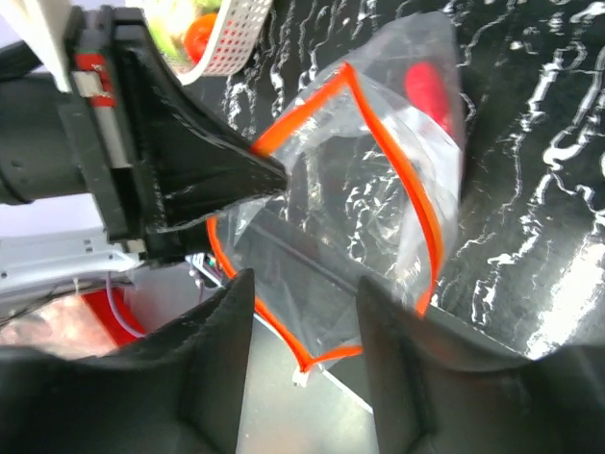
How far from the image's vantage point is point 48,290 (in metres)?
0.78

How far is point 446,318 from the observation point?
39.3 cm

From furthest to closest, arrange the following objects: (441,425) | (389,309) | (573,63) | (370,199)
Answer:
(370,199), (573,63), (389,309), (441,425)

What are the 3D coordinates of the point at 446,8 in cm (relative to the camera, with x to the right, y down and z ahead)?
(13.8, -20.9, 35.5)

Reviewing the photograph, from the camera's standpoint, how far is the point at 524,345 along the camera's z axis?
1.134 ft

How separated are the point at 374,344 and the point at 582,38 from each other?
327mm

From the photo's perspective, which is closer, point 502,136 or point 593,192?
point 593,192

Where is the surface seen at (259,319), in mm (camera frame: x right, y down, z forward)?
(-67, 145, 588)

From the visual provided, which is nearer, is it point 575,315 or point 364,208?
point 575,315

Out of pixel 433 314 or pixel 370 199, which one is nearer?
pixel 433 314

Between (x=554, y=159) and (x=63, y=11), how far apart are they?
0.35 meters

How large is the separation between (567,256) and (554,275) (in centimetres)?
2.0

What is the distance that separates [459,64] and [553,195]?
148 mm

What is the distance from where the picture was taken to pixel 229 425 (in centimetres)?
10.2

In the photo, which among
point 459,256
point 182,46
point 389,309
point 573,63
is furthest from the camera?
point 182,46

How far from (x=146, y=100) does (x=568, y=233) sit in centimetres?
33.4

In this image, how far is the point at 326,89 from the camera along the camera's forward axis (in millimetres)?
193

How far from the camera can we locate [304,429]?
21.75 inches

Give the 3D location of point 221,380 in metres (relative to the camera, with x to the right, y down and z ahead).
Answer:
(-0.020, 0.038, 0.094)

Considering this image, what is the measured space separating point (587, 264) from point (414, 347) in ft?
1.03

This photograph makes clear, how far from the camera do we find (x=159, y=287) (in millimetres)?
787

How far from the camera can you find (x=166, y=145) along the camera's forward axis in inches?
7.32

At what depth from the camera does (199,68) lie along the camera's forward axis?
1.551ft
